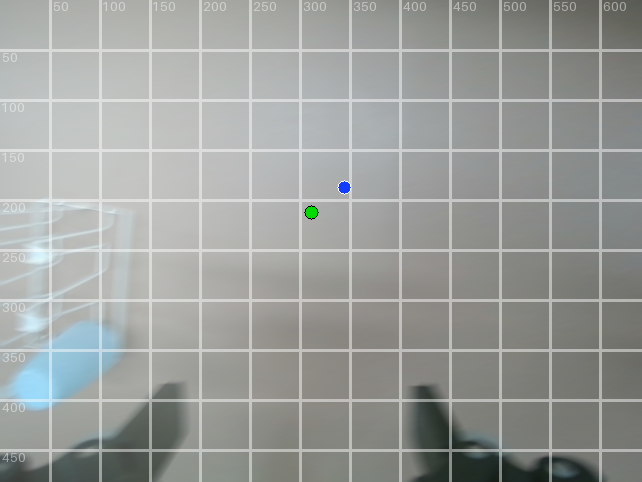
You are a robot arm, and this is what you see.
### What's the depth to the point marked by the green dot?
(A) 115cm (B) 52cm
B

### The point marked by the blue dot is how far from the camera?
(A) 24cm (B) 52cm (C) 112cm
B

